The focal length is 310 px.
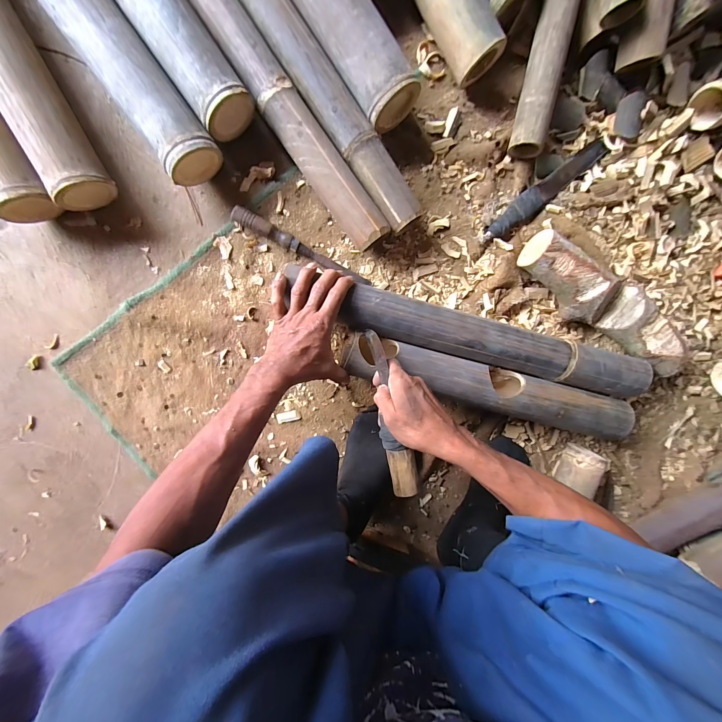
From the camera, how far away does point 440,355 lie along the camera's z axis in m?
0.490

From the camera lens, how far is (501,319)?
21.17 inches

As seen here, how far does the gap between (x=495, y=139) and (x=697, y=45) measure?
350 mm

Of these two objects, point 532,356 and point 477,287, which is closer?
point 532,356

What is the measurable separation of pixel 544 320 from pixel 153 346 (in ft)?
2.223

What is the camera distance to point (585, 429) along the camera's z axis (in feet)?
1.665

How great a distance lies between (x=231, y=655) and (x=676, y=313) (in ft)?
2.569

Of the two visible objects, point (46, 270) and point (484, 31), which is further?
point (46, 270)

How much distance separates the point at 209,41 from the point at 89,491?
71.4 centimetres

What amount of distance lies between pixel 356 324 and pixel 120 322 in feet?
1.255

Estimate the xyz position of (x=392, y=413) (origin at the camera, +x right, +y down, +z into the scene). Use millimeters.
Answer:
(39, 66, 382)

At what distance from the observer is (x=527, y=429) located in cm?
57.3

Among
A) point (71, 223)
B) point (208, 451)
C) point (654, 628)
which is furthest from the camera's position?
point (71, 223)

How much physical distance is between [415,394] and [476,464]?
10.5 cm

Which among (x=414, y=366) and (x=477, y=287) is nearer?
(x=414, y=366)

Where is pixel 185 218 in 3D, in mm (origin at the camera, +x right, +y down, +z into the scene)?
(-280, -229, 489)

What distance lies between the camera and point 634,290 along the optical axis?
0.502m

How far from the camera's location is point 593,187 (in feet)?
1.682

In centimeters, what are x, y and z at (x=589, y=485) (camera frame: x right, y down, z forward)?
(39.0, 21.3, 52.2)

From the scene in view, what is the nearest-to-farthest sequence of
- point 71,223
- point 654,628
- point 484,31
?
point 654,628
point 484,31
point 71,223

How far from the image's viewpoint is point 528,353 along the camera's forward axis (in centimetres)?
47.9

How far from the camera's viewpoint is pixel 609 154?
50.9 centimetres

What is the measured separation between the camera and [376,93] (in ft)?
1.366
